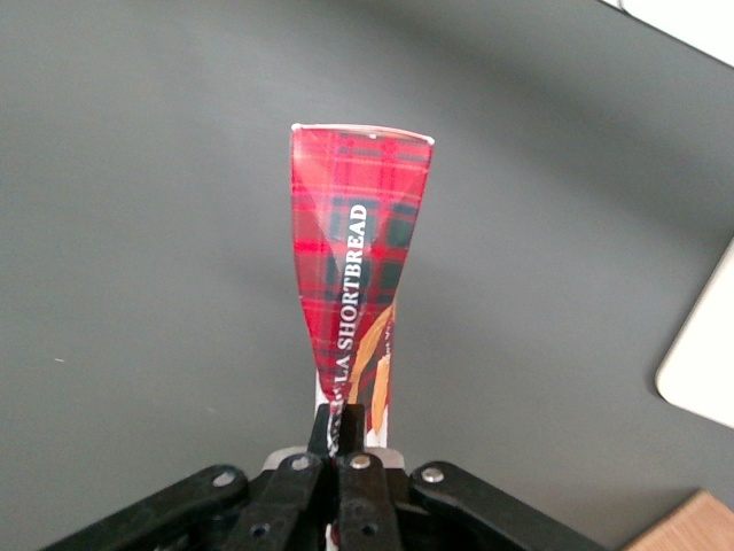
The red cookie box seen at (354, 277) is at a depth of 0.132 m.
The straight-line distance between the tray seen at (702, 367) and the red cookie box seen at (354, 277) is 0.693 m.
Seen from the camera, the tray seen at (702, 367) lies at a depth of 0.623 m.
Seen from the camera, the surface at (218, 274) lies at a depth of 0.577 m.
